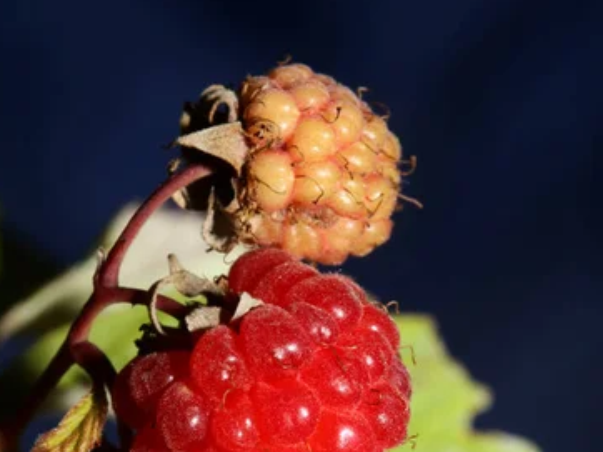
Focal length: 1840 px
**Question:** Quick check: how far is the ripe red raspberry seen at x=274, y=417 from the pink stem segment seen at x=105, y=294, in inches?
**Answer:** ~0.5 inches.

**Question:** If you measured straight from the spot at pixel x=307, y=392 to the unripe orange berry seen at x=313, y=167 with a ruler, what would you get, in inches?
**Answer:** ~0.6 inches.

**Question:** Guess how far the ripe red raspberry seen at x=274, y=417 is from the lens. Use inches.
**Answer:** ~3.7 inches.

